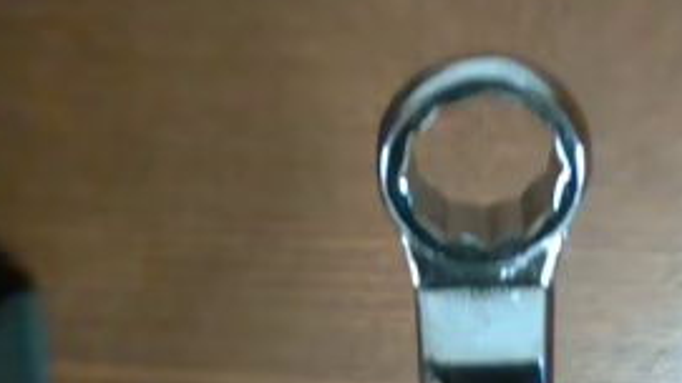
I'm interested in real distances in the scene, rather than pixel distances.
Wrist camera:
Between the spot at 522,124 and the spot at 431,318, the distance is 12.5 centimeters.
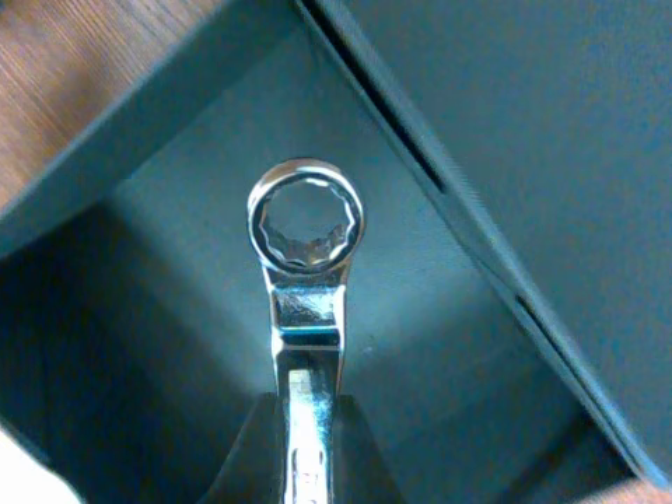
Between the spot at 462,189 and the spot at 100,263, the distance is 18.5 centimeters.
